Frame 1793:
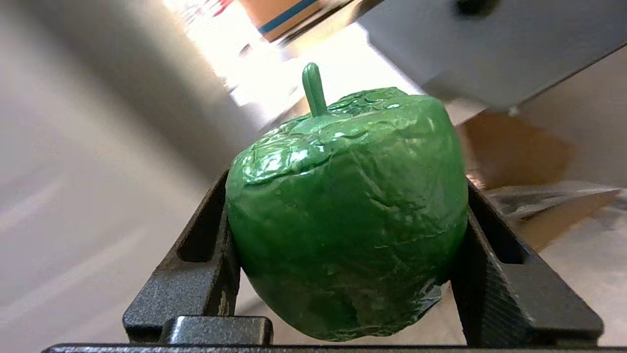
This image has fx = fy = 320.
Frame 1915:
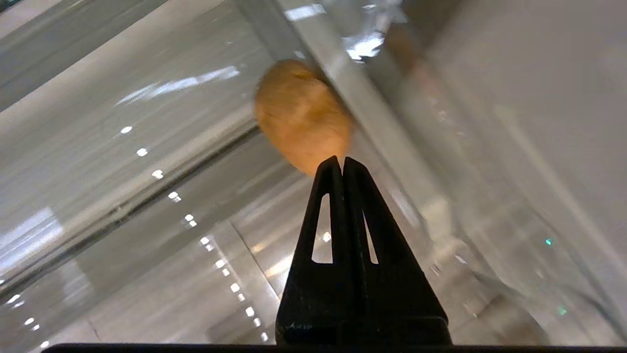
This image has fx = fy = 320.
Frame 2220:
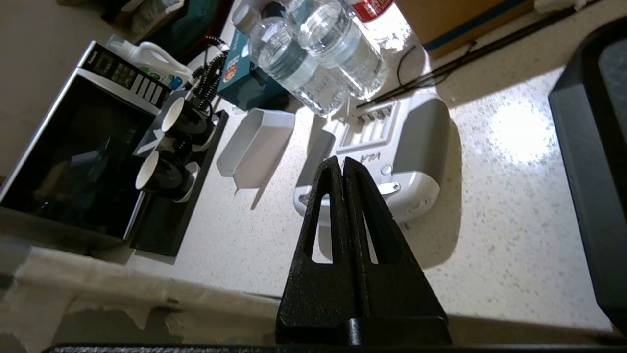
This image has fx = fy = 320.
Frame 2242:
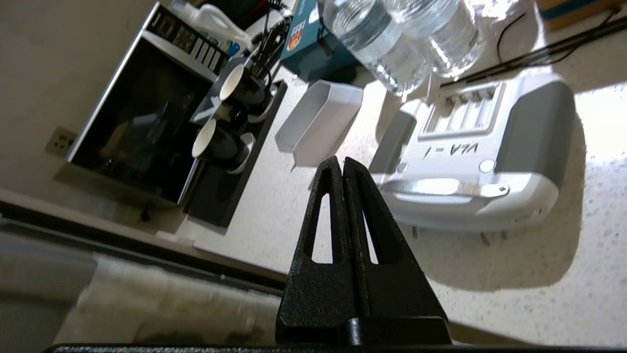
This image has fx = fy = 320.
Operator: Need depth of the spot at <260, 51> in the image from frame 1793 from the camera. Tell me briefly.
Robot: It's roughly 54.4 cm from the lens.
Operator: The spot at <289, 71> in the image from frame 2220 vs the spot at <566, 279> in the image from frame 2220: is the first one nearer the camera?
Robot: No
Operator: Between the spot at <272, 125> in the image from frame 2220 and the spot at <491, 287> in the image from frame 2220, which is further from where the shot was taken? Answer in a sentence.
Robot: It would be the spot at <272, 125> in the image from frame 2220.
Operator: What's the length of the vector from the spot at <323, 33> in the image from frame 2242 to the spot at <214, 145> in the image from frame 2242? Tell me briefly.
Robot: Looks like 32.4 cm.
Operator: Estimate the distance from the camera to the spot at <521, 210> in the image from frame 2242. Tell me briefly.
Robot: Roughly 23.4 cm from the viewpoint.
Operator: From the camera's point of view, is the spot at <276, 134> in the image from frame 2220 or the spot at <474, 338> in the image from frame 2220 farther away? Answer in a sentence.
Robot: The spot at <276, 134> in the image from frame 2220 is the more distant one.
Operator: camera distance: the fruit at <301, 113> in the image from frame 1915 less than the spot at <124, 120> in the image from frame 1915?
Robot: Yes
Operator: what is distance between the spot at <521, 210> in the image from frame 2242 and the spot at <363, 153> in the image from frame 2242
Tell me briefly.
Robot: They're about 26.2 cm apart.
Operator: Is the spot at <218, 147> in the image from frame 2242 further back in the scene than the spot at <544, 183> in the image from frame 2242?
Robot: Yes
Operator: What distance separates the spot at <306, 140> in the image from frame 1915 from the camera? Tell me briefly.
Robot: It's roughly 20.4 cm from the lens.
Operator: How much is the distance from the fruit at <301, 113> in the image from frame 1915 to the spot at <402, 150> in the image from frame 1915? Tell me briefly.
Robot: Roughly 7.2 cm in a straight line.
